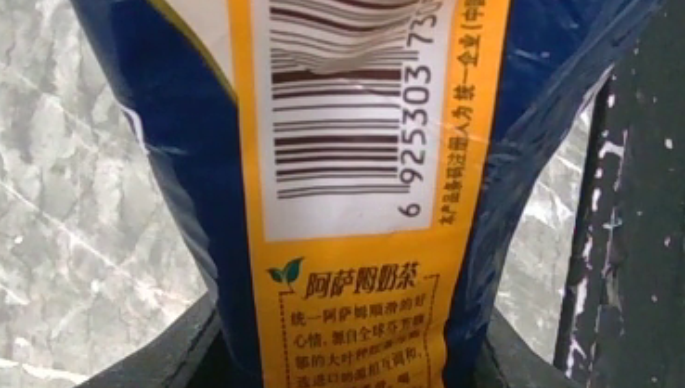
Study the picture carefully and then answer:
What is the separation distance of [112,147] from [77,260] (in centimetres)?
4.4

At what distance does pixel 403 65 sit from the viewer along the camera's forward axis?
68 millimetres

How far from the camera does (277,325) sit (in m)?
0.087

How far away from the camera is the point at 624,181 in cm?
32.2

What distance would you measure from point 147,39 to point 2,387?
257 millimetres

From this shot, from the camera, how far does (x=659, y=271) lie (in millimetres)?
314

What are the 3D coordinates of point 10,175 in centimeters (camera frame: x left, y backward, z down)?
(12.2, -30.2, -0.7)

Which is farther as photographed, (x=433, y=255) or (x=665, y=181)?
(x=665, y=181)

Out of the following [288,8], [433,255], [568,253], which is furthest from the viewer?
[568,253]

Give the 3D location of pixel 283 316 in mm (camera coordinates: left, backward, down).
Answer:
(6, -86, 13)

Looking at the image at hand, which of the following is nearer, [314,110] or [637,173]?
[314,110]

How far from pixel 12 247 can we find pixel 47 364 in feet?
0.145

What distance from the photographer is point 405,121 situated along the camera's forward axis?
7.2 cm

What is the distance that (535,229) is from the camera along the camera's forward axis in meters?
0.316

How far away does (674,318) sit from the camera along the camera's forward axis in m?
0.310

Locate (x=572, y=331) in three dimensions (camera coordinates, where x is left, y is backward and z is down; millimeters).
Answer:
(-90, -308, 54)

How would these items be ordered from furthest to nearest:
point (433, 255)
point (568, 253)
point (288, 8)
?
point (568, 253) > point (433, 255) > point (288, 8)

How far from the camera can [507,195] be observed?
0.270 feet

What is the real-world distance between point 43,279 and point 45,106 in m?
0.065

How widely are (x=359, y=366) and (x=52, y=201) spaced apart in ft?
0.770

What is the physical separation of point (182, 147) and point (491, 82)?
0.028 meters

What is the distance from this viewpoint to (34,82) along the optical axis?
1.016 ft

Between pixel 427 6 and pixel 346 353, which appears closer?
pixel 427 6
